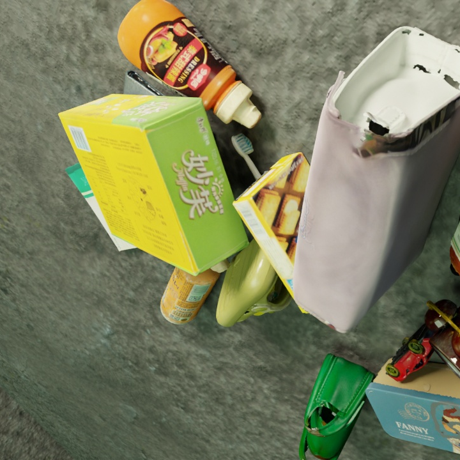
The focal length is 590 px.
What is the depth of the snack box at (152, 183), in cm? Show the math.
Edges: (128, 94), (194, 275)
Real size ≈ 20.1 cm
Apparent size = √((194 − 128)² + (275 − 94)²) = 193 px
Distance from the camera = focal length × real size ÷ apparent size = 590 × 20.1 ÷ 193 = 61.4 cm
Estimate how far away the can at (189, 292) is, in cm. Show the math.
Edges: (206, 270), (178, 324)
Real size ≈ 8.5 cm
Apparent size = √((206 − 178)² + (324 − 270)²) = 61 px
Distance from the camera = focal length × real size ÷ apparent size = 590 × 8.5 ÷ 61 = 82.2 cm
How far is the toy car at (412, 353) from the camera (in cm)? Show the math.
Edges: (432, 331), (388, 375)
Real size ≈ 6.6 cm
Apparent size = √((432 − 388)² + (375 − 331)²) = 62 px
Distance from the camera = focal length × real size ÷ apparent size = 590 × 6.6 ÷ 62 = 62.8 cm
